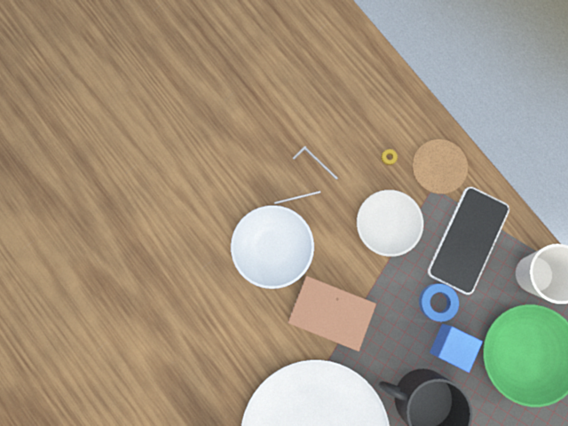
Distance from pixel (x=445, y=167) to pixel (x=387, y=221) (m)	0.13 meters
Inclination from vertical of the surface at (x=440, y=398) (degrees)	90 degrees
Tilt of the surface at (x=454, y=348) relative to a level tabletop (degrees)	0 degrees
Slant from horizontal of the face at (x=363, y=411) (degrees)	21 degrees
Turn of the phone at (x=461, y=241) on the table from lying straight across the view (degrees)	63 degrees
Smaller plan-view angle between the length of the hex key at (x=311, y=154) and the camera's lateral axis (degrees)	45 degrees
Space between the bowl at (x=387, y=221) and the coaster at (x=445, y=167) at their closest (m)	0.03 meters
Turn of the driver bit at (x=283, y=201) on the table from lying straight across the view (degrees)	14 degrees
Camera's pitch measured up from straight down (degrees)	8 degrees
